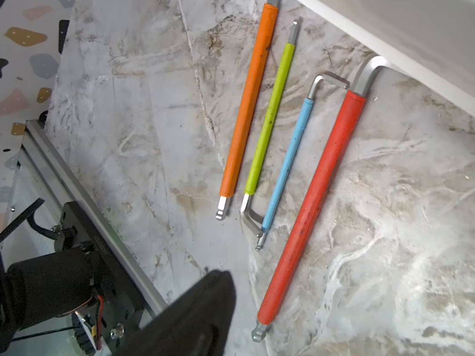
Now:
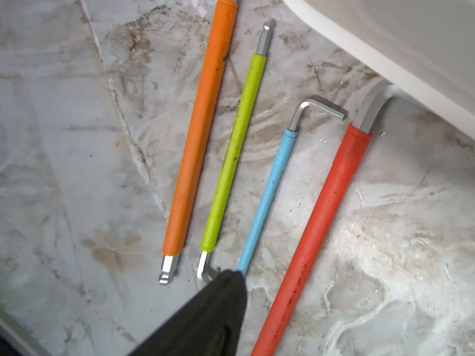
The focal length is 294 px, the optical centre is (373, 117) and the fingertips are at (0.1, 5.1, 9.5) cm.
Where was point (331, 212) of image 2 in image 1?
[333, 163]
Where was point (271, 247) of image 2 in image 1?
[293, 193]
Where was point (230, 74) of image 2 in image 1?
[271, 60]
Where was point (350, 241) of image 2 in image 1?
[349, 187]
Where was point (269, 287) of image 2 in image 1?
[290, 225]
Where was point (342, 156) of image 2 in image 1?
[342, 117]
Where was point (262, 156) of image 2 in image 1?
[290, 121]
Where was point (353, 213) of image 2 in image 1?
[352, 163]
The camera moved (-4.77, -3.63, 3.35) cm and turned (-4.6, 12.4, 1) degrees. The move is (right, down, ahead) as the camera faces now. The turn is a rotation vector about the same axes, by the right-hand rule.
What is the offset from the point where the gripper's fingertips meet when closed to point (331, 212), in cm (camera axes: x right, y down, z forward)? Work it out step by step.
Same point in image 1: (333, 163)
Lens distortion: small
Without the rotation = (333, 163) rotated by (4.6, -12.4, -1) degrees = (267, 142)
Parallax in y = 142 − 212 = -70 px
Pixels from centre = 142 − 117 = 25 px
Depth = (focal length × move down − pixels from centre × move ahead) ÷ parallax = (294 × (-3.63) − 25 × 3.35) ÷ (-70) = (-1067.22 − 83.75) ÷ (-70) = -1150.97 ÷ (-70) = 16.4 cm
Right of the camera ≈ -2.4 cm
Down from the camera ≈ 4.9 cm
Offset = (right, down, depth) − fingertips = (-2.4, 4.9, 16.4) − (0.1, 5.1, 9.5) = (-2.5, -0.2, 6.9) cm
If I closed now, would that point be between the fingertips? no
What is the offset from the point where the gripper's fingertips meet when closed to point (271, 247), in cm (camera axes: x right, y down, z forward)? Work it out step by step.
Same point in image 1: (293, 193)
Lens distortion: small
Without the rotation = (293, 193) rotated by (4.6, -12.4, -1) degrees = (223, 176)
Parallax in y = 176 − 247 = -71 px
Pixels from centre = 176 − 117 = 59 px
Depth = (focal length × move down − pixels from centre × move ahead) ÷ parallax = (294 × (-3.63) − 59 × 3.35) ÷ (-71) = (-1067.22 − 197.65) ÷ (-71) = -1264.87 ÷ (-71) = 17.8 cm
Right of the camera ≈ -6.2 cm
Down from the camera ≈ 7.4 cm
Offset = (right, down, depth) − fingertips = (-6.2, 7.4, 17.8) − (0.1, 5.1, 9.5) = (-6.3, 2.3, 8.3) cm
If I closed now, would that point be between the fingertips? no
